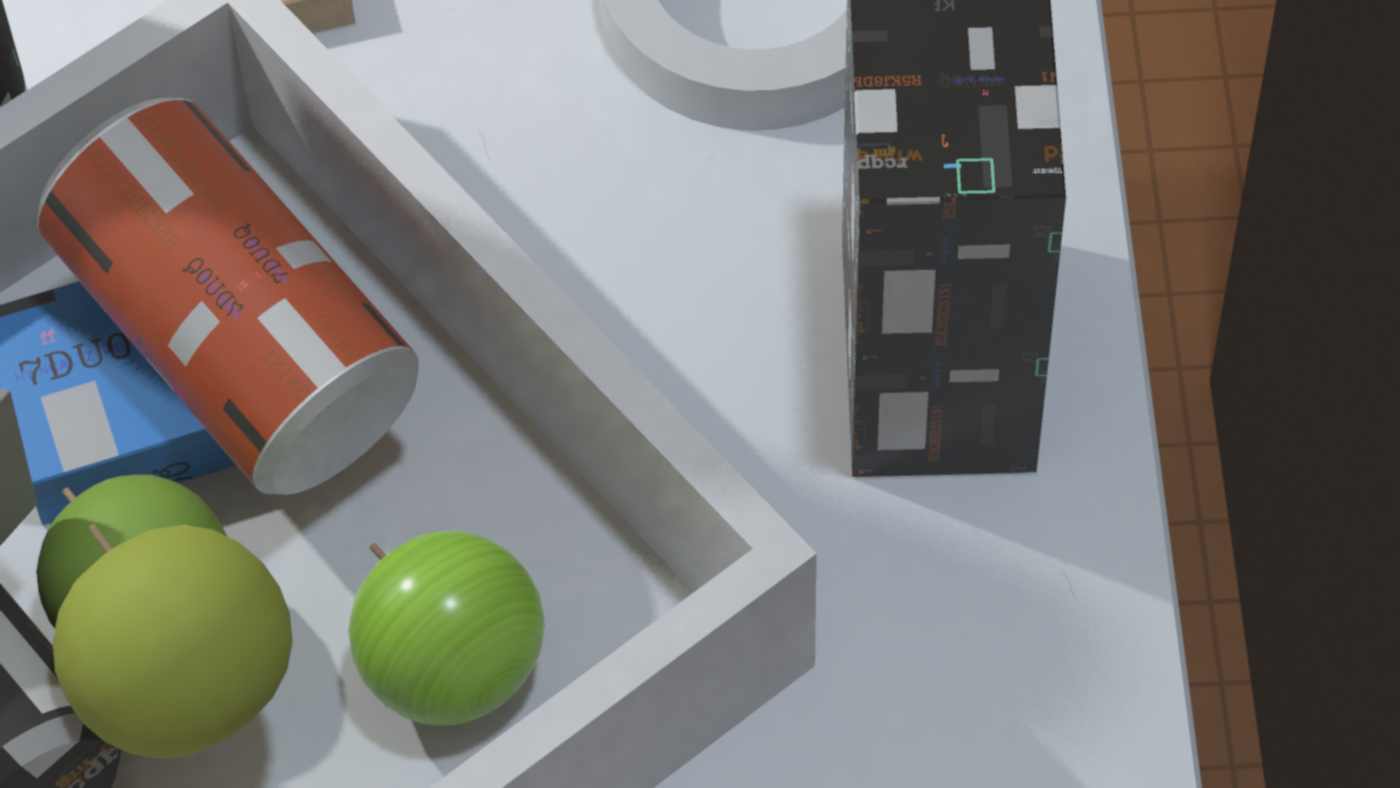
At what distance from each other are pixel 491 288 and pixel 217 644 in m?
0.172

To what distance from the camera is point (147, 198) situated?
1242 mm

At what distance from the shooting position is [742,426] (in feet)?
4.311

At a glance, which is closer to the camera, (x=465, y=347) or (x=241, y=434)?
(x=241, y=434)

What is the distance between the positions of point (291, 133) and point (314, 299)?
12.7 centimetres

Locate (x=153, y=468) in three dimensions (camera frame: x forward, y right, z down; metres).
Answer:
(1.290, -0.179, 0.024)

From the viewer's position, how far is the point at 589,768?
1.199 meters

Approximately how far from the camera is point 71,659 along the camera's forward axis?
1161mm

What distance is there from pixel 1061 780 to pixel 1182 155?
0.989 meters

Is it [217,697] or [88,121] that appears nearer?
[217,697]

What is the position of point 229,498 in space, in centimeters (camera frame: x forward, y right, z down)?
(130.0, -15.5, 3.4)

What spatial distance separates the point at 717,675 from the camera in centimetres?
121.7

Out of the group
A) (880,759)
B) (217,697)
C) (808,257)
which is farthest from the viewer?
(808,257)

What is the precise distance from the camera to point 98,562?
1171mm

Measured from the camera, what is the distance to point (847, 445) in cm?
130.9

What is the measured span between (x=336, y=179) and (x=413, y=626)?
193mm

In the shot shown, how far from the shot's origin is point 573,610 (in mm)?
1276
